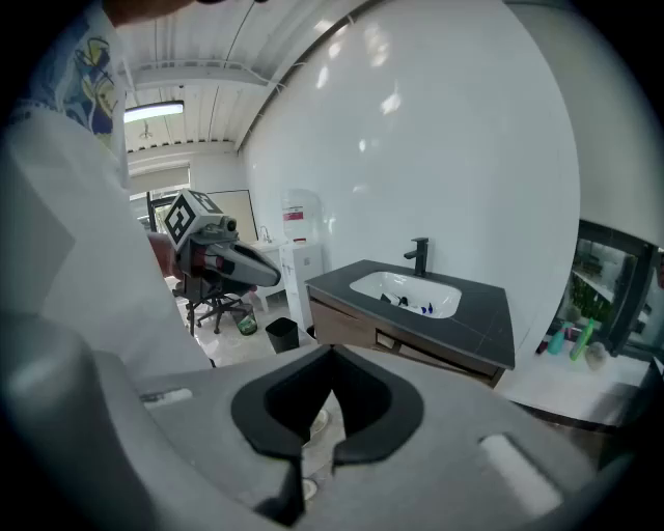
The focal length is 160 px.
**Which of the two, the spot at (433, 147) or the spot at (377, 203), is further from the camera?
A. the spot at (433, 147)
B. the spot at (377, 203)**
B. the spot at (377, 203)

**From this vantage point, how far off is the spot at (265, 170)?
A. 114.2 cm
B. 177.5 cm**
B. 177.5 cm

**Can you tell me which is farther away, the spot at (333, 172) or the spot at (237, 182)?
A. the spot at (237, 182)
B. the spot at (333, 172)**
A. the spot at (237, 182)

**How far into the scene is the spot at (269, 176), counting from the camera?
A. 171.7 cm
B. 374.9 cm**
A. 171.7 cm

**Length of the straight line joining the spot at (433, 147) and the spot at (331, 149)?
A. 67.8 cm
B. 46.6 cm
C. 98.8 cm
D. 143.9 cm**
A. 67.8 cm

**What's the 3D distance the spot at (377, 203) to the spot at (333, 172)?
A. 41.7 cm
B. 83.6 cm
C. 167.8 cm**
A. 41.7 cm

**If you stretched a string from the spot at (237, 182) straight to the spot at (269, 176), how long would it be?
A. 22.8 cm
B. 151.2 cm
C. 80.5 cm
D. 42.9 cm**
B. 151.2 cm

